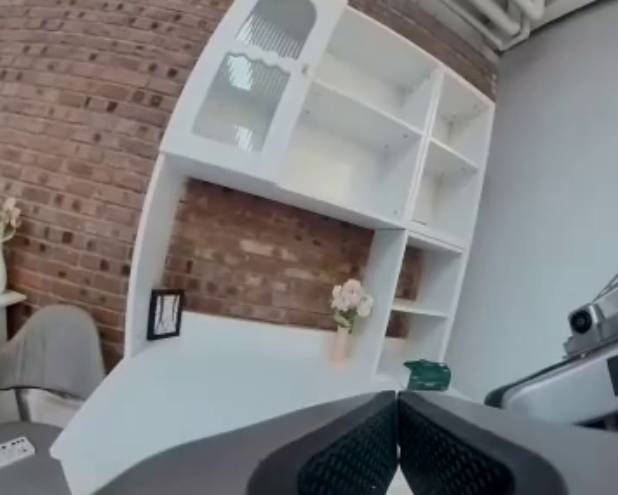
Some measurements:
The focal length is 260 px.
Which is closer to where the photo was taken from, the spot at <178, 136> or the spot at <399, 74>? The spot at <178, 136>
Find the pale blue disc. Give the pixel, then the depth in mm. Can't see any pale blue disc
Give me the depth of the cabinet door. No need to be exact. Approximately 666 mm
